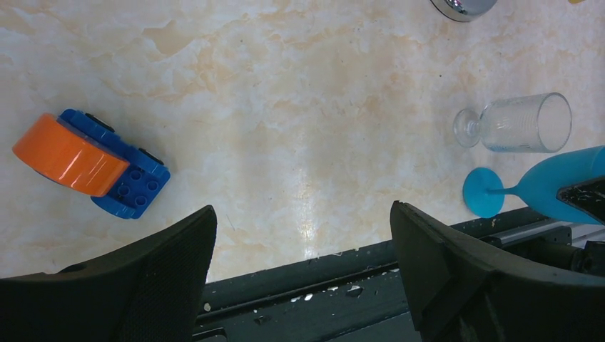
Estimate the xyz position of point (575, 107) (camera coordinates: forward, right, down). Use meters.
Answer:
(0.549, 0.483, -0.115)

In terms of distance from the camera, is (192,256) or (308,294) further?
(308,294)

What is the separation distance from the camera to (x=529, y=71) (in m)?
0.493

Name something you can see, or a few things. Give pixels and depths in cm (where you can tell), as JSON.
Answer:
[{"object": "blue toy car", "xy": [67, 152], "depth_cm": 20.0}, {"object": "blue glass", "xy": [544, 184]}]

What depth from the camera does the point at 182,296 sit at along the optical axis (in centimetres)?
10.5

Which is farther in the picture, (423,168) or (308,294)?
(423,168)

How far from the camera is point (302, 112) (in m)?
0.344

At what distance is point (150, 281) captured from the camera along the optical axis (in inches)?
3.29

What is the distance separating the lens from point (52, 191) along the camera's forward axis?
10.21 inches

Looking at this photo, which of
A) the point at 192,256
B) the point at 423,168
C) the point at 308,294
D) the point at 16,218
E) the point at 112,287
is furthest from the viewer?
the point at 423,168

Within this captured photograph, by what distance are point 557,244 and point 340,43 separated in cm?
46.4

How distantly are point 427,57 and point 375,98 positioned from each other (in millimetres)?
102

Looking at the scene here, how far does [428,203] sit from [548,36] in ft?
1.202

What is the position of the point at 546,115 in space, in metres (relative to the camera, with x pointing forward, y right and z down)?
(0.334, 0.262, -0.062)

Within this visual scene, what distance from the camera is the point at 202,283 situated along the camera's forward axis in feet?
0.418

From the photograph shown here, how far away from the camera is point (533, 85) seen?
19.63 inches

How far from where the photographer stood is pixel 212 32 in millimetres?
302

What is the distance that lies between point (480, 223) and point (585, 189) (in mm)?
201
